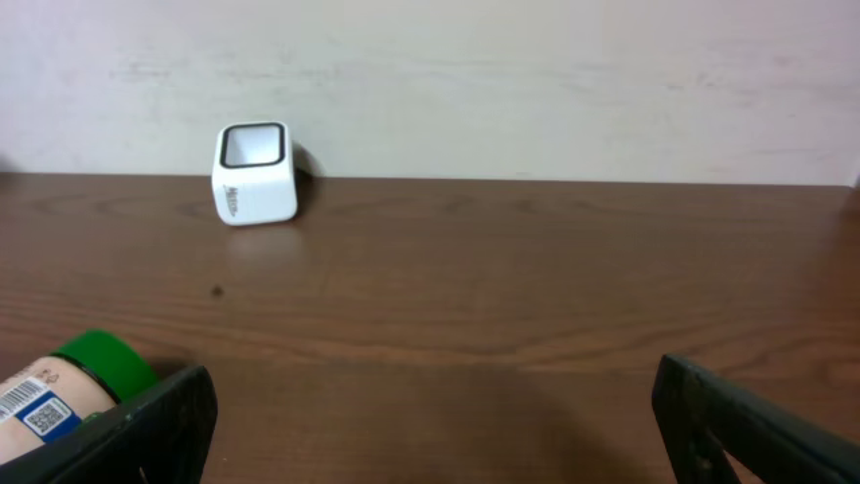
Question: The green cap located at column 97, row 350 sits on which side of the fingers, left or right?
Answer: left

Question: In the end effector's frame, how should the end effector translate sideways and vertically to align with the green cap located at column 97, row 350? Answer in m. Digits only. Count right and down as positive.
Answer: -0.186, 0.086

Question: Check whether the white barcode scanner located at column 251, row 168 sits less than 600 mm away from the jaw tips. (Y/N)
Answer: Y

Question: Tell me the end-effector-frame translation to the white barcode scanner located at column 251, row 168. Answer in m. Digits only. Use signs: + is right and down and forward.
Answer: -0.191, 0.054, 0.388

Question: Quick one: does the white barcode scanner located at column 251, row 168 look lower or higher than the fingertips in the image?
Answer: higher

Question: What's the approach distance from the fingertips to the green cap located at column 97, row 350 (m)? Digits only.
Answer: 0.122

